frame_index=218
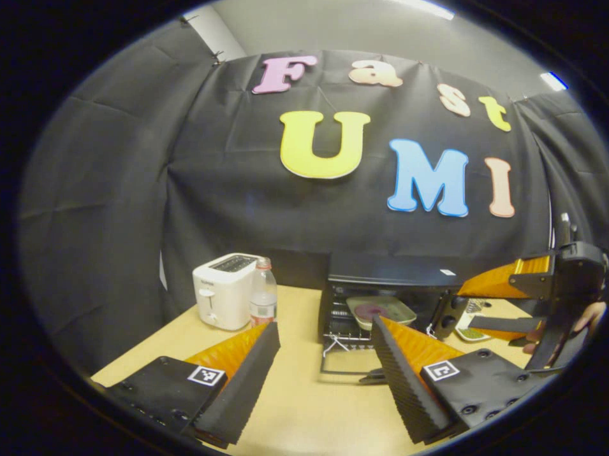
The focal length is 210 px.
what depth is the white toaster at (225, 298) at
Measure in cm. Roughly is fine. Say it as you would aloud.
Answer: forty-two centimetres
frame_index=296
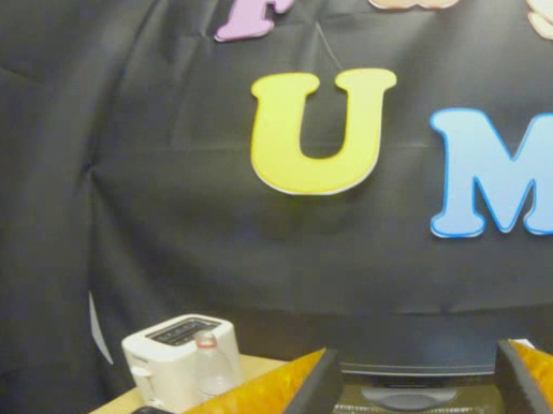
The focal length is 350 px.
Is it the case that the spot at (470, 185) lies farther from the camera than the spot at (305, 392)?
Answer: yes
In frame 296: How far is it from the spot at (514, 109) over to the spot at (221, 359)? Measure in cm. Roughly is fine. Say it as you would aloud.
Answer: eighty-four centimetres
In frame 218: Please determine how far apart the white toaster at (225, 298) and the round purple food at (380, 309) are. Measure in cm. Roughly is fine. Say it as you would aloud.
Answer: thirty-eight centimetres
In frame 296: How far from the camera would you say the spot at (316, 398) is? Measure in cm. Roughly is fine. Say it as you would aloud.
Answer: eleven centimetres
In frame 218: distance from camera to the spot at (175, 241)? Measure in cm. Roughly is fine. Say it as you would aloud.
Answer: seventy-nine centimetres
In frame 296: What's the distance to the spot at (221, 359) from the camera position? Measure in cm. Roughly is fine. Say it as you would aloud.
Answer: forty-seven centimetres
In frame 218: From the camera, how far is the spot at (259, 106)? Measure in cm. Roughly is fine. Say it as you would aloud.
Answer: seventy-five centimetres
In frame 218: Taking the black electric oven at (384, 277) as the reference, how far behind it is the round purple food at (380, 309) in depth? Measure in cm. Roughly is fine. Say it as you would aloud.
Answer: six centimetres
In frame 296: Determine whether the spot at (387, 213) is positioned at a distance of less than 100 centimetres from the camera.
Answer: yes
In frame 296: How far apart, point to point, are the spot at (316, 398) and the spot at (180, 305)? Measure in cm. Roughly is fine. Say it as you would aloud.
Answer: eighty-three centimetres
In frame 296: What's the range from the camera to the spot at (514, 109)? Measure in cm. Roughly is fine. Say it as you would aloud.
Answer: sixty-three centimetres
